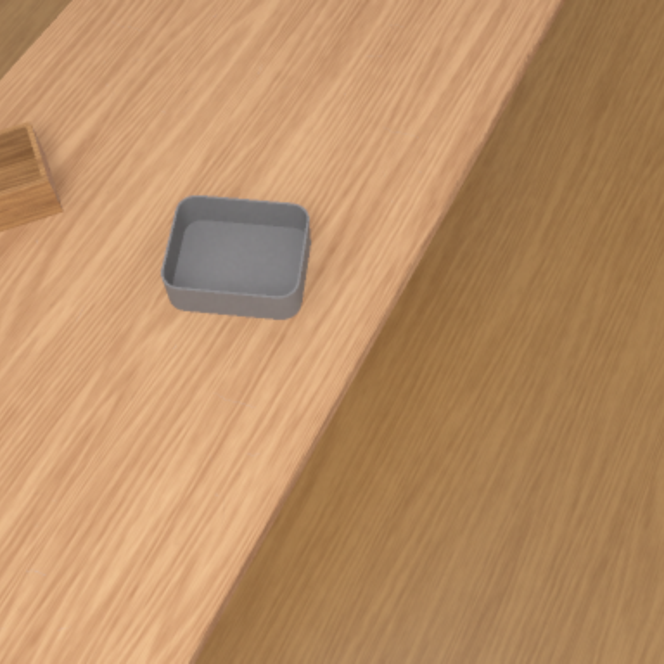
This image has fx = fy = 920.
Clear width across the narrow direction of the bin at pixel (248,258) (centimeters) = 11.5
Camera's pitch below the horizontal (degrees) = 62
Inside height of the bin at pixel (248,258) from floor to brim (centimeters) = 4.4
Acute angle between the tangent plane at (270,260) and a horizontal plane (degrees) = 0
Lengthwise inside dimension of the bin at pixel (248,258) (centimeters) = 14.1
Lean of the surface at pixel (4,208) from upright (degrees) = 0
